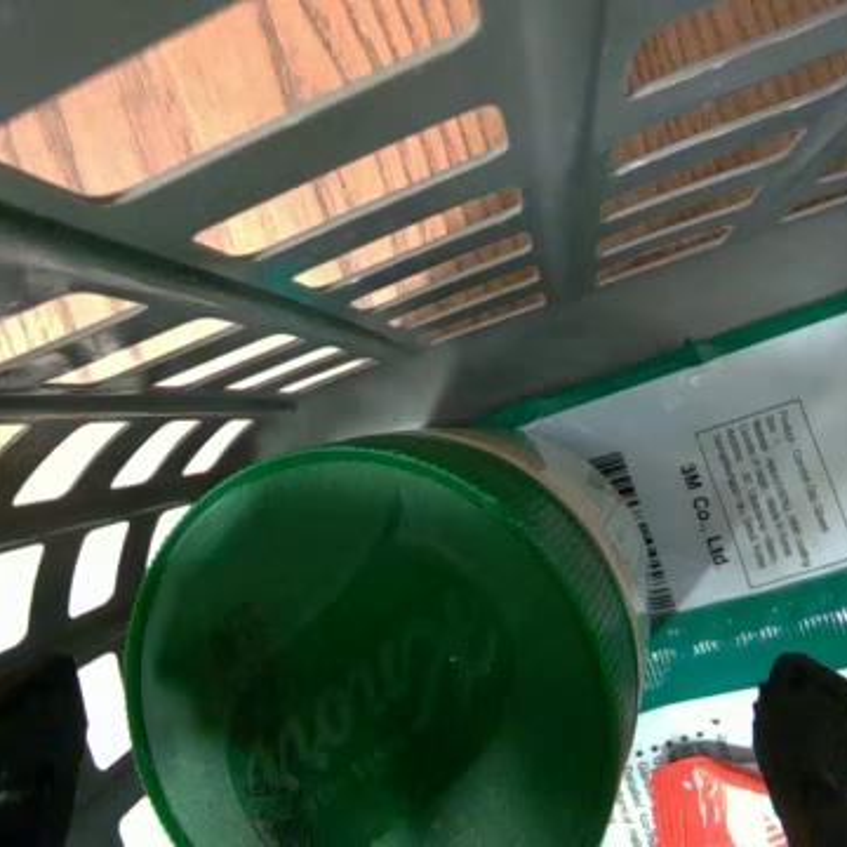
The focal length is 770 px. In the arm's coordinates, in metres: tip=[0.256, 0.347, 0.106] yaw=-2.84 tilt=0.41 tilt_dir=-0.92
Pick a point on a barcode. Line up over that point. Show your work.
Barcode: at (608, 459)
Where the gripper would land: (409, 695)
Error right in the image ≈ 0.031 m
Error up in the image ≈ 0.023 m
Image right, in the arm's axes = (cos(yaw), sin(yaw)) = (cos(-2.84), sin(-2.84)) = (-0.955, -0.297)
Image up, in the arm's axes = (-sin(yaw), cos(yaw)) = (0.297, -0.955)
Move = error right × image right + error up × image up = 0.031 × (-0.955, -0.297) + 0.023 × (0.297, -0.955) = (-0.023, -0.031) m
New position = tip + move = (0.256, 0.347) + (-0.023, -0.031) = (0.233, 0.316) m
Length of the move = √((-0.023)² + (-0.031)²) = 0.039 m
Lined up to begin with (within 0.02 m)? 0.039 ≥ 0.02, so no
